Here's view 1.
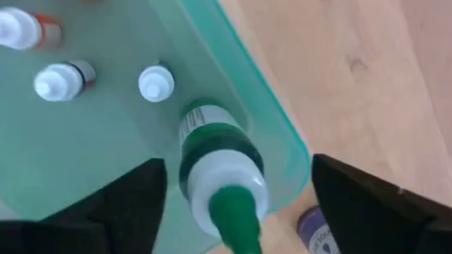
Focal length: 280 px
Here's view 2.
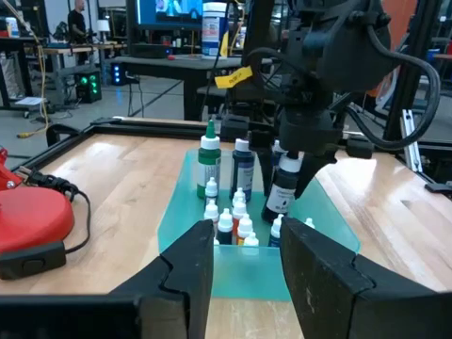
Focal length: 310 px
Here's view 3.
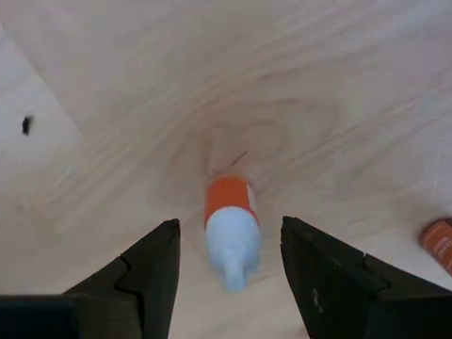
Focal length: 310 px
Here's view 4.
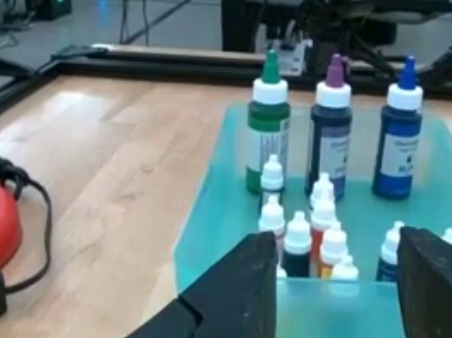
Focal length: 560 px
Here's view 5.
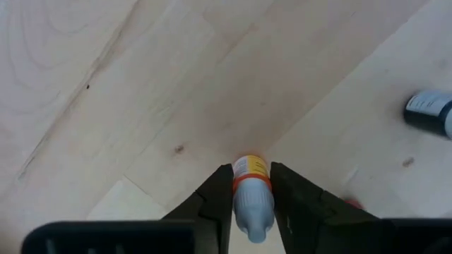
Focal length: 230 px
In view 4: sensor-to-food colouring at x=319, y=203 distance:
38.4 cm.
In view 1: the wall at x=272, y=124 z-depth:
19.2 cm.
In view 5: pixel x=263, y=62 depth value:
11.3 cm.
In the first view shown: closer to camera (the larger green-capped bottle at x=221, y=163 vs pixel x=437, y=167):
The larger green-capped bottle at x=221, y=163.
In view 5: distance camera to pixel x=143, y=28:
11.3 cm.
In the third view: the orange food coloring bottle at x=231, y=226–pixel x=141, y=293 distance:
4.1 cm.
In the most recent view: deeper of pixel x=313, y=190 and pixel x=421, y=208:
Pixel x=421, y=208.
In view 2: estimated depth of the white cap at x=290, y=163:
35.8 cm.
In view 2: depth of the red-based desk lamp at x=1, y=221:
34.5 cm.
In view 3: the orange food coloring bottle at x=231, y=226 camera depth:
9.6 cm.
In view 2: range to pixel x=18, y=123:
333.8 cm.
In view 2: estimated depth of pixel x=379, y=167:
65.4 cm.
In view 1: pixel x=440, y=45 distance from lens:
19.5 cm.
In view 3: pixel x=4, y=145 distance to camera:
12.5 cm.
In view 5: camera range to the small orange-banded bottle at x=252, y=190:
8.8 cm.
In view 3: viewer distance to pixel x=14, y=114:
11.9 cm.
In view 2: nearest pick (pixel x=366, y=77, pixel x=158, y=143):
Pixel x=366, y=77.
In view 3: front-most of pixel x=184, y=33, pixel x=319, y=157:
Pixel x=184, y=33.
